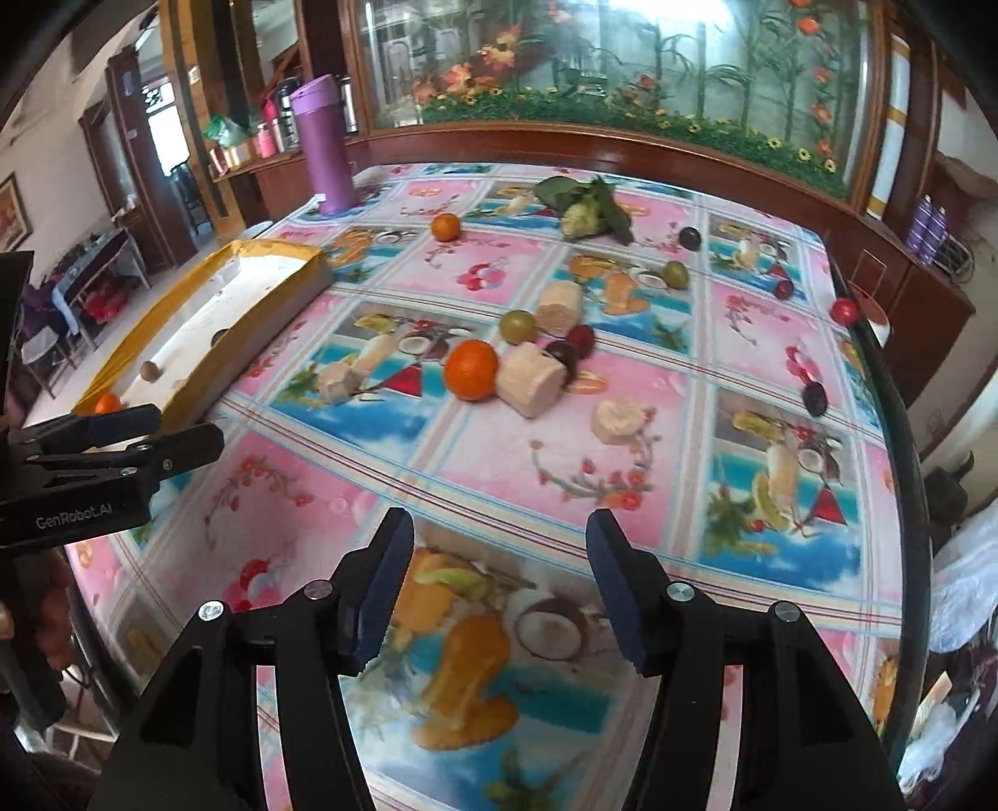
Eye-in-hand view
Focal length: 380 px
As the crow flies, the purple bottle located at (x=320, y=116) to the orange located at (x=473, y=364) is 46.3 cm.
From the image, the width of the orange located at (x=473, y=364) is estimated at 3.0 cm.
Depth comparison of the dark purple round fruit located at (x=566, y=353) and the purple bottle located at (x=320, y=116): the farther is the purple bottle.
